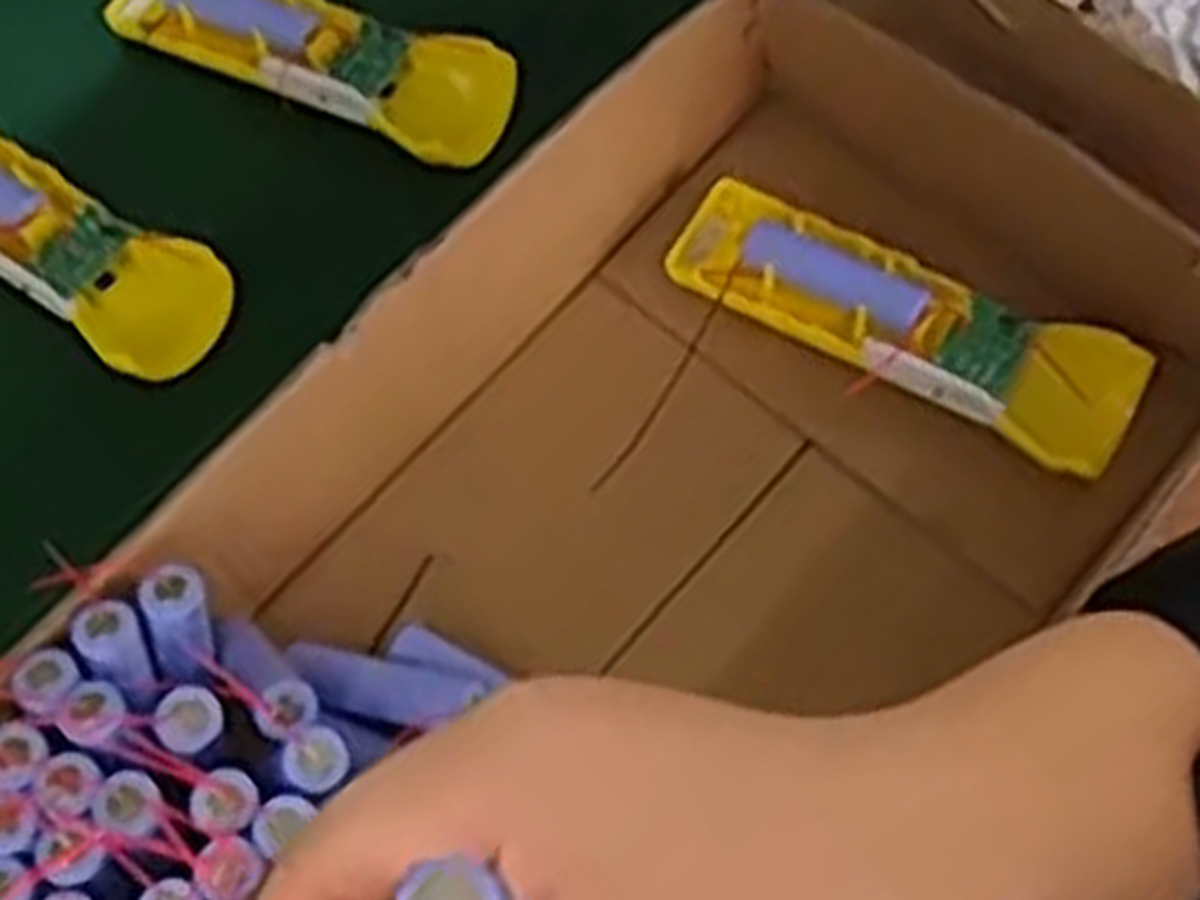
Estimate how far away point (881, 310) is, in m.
0.59
